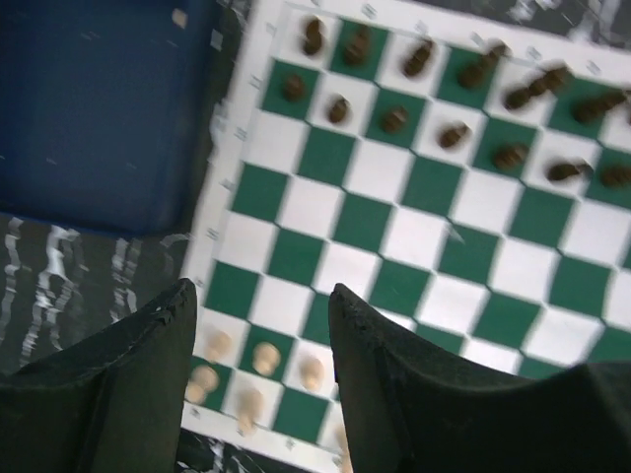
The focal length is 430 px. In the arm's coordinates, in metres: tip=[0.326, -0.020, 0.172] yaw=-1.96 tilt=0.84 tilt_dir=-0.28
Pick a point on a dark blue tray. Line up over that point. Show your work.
Dark blue tray: at (55, 138)
Spot straight below the gripper: (291, 255)
Gap right in the picture: about -0.177 m
Gap up in the picture: about 0.087 m
Picture right, in the arm's axes = (cos(yaw), sin(yaw)) = (cos(-1.96), sin(-1.96)) = (-0.379, -0.925)
Picture up, in the arm's axes = (-sin(yaw), cos(yaw)) = (0.925, -0.379)
Move = gap right * picture right + gap up * picture up = -0.177 * (-0.379, -0.925) + 0.087 * (0.925, -0.379) = (0.148, 0.131) m
New position = tip + move = (0.326, -0.020) + (0.148, 0.131) = (0.474, 0.111) m
Distance to move = sqrt(0.148^2 + 0.131^2) = 0.198 m
Lined up to begin with (within 0.02 m)? 0.198 >= 0.02, so no
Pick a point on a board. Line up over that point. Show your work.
Board: at (531, 270)
Spot straight below the gripper: (291, 255)
Gap right in the picture: about 0.160 m
Gap up in the picture: about -0.009 m
Picture right, in the arm's axes = (cos(yaw), sin(yaw)) = (cos(-1.96), sin(-1.96)) = (-0.379, -0.925)
Picture up, in the arm's axes = (-sin(yaw), cos(yaw)) = (0.925, -0.379)
Move = gap right * picture right + gap up * picture up = 0.160 * (-0.379, -0.925) + (-0.009) * (0.925, -0.379) = (-0.069, -0.145) m
New position = tip + move = (0.326, -0.020) + (-0.069, -0.145) = (0.257, -0.165) m
Distance to move = sqrt((-0.069)^2 + (-0.145)^2) = 0.161 m
Lined up to begin with (within 0.02 m)? 0.161 >= 0.02, so no
